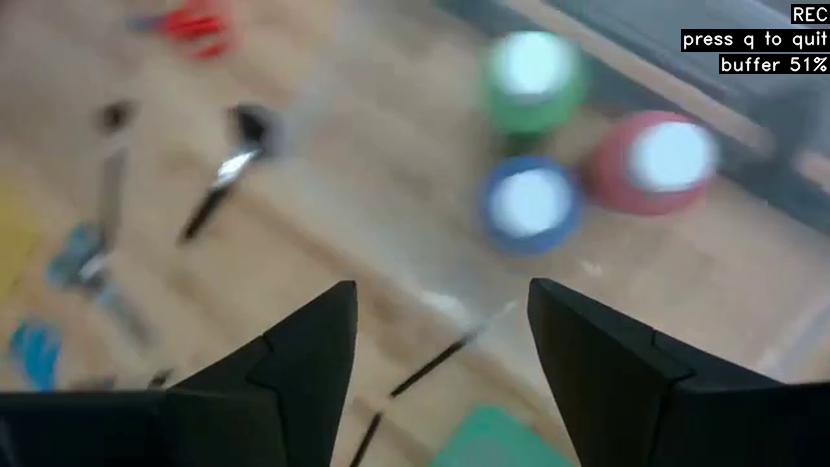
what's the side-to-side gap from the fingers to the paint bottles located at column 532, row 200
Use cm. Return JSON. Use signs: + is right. {"right_cm": 4.0}
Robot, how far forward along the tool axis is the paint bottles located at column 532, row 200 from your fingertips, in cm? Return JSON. {"estimate_cm": 7.6}
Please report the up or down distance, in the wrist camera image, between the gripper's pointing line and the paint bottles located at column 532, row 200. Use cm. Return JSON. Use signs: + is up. {"up_cm": 0.5}
